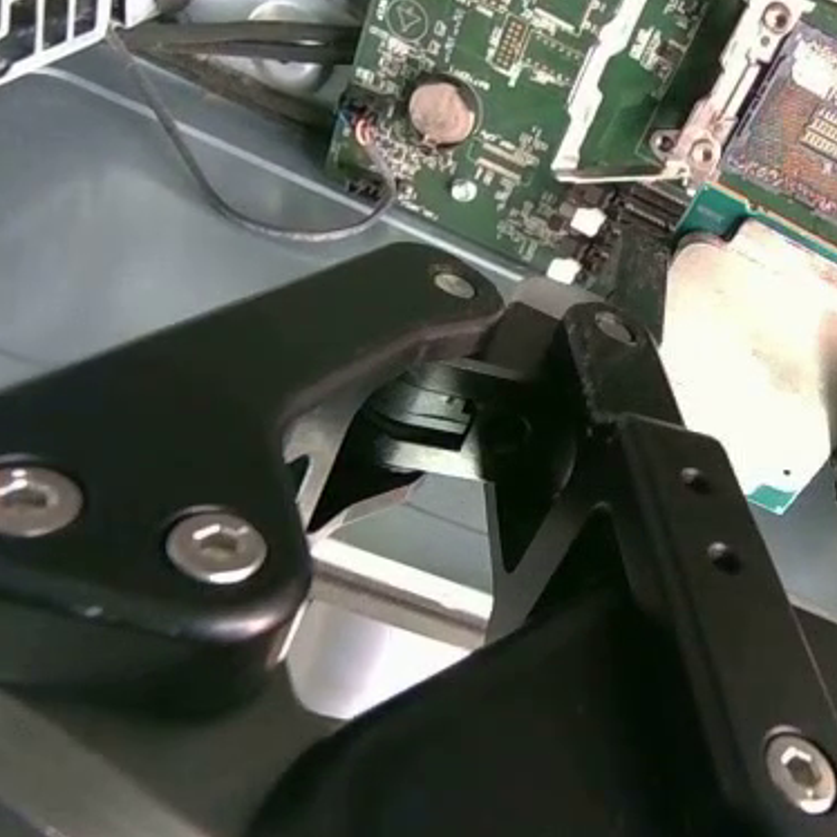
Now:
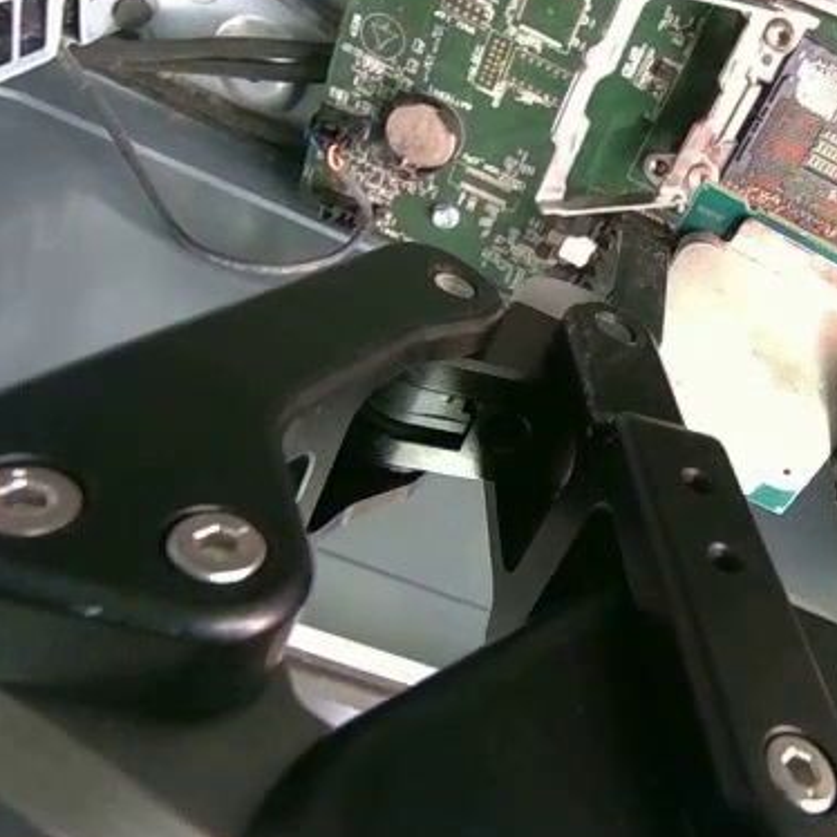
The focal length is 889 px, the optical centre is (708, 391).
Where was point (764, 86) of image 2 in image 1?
[763, 66]
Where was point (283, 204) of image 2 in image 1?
[311, 179]
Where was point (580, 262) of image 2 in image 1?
[591, 232]
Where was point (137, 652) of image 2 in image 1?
on the gripper
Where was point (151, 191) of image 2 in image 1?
[191, 163]
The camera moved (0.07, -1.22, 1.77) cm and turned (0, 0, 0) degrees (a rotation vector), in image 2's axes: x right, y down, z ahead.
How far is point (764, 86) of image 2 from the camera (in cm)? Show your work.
Match in image 1: (763, 66)
Lens distortion: small
With the camera's turn undone = (763, 66) rotated by (0, 0, 0) degrees = (763, 66)
Parallax in y = 66 - 86 = -20 px
Pixels from centre = 66 - 391 = -325 px
Depth = (focal length · move down - pixels from centre · move ahead) / parallax = (889 · (-1.22) - (-325) · 1.77) / (-20) = (-1084.58 - (-575.25)) / (-20) = -509.33 / (-20) = 25.5 cm
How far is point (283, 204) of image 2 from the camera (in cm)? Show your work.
Match in image 1: (311, 179)
Lens distortion: small
With the camera's turn undone = (311, 179) rotated by (0, 0, 0) degrees = (311, 179)
Parallax in x = 311 - 283 = 28 px
Pixels from centre = 311 - 708 = -397 px
Depth = (focal length · move right - pixels from centre · move ahead) / parallax = (889 · 0.07 - (-397) · 1.77) / 28 = (62.23 - (-702.69)) / 28 = 764.92 / 28 = 27.3 cm
